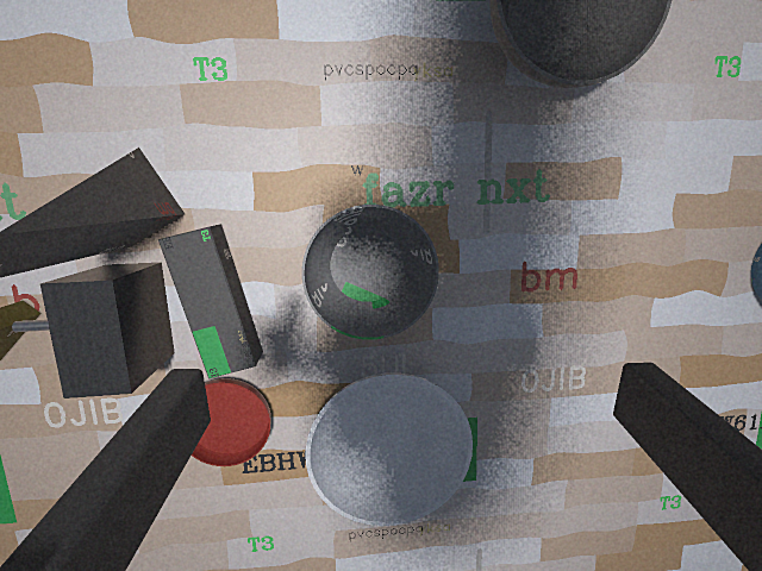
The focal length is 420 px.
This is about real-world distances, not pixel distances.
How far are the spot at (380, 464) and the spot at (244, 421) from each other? 105 millimeters
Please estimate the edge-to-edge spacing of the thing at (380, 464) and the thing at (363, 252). 28 millimeters
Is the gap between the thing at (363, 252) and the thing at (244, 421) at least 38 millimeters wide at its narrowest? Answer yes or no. Yes
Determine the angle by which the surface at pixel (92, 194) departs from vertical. 0 degrees
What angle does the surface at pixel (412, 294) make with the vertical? 29 degrees
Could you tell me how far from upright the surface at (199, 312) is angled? 90 degrees
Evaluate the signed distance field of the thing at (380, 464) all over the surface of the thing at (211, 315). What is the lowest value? 50 millimeters
